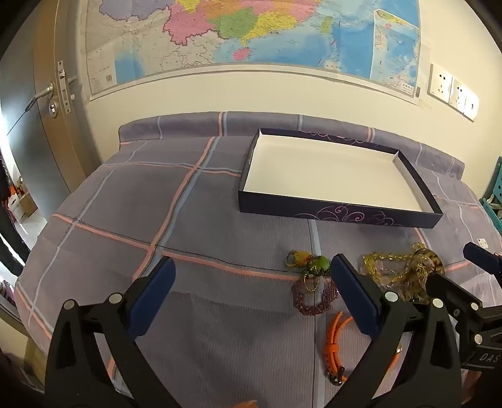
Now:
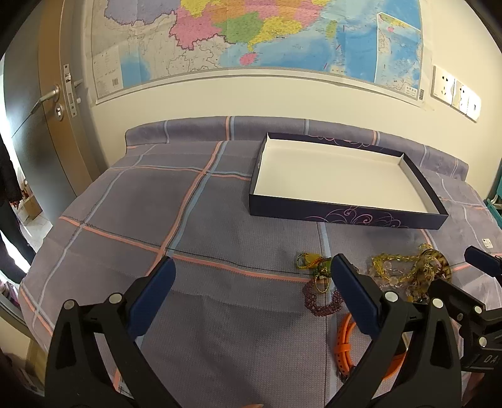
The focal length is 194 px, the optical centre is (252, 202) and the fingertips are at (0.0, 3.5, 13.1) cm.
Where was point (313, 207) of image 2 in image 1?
[303, 204]
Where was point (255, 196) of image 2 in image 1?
[245, 193]
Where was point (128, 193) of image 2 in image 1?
[120, 190]
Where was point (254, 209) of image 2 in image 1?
[244, 206]
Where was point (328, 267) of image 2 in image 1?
[317, 265]
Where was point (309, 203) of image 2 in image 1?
[300, 201]
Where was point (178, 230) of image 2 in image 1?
[168, 227]
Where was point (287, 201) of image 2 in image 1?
[277, 197]
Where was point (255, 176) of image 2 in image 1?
[246, 172]
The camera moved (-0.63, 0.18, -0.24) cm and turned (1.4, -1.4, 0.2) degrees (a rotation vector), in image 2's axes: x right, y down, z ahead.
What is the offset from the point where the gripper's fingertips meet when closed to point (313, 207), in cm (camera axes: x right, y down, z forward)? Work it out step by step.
In image 1: (303, 204)
Lens distortion: small
Without the rotation = (303, 204) rotated by (-1.4, 1.4, -0.2) degrees = (308, 209)
Parallax in x = 308 − 313 = -5 px, too small to triangulate
Depth ≈ 20.3 cm
Right of the camera ≈ 6.6 cm
Down from the camera ≈ 0.5 cm
Offset = (right, down, depth) − fingertips = (6.6, 0.5, 20.3) − (0.0, 3.5, 13.1) = (6.6, -3.0, 7.2) cm
Between the fingers? no
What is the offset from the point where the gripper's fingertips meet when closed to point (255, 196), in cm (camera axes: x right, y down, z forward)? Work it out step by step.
In image 1: (245, 193)
Lens distortion: small
Without the rotation = (245, 193) rotated by (-1.4, 1.4, -0.2) degrees = (250, 198)
Parallax in x = 250 − 255 = -5 px, too small to triangulate
Depth ≈ 20.8 cm
Right of the camera = (x − centre x) × depth / focal length = (255 − 252) × 20.8 / 194 = 0.3 cm
Down from the camera = (y − centre y) × depth / focal length = (196 − 202) × 20.8 / 194 = -0.6 cm
Offset = (right, down, depth) − fingertips = (0.3, -0.6, 20.8) − (0.0, 3.5, 13.1) = (0.3, -4.1, 7.7) cm
Between the fingers? no
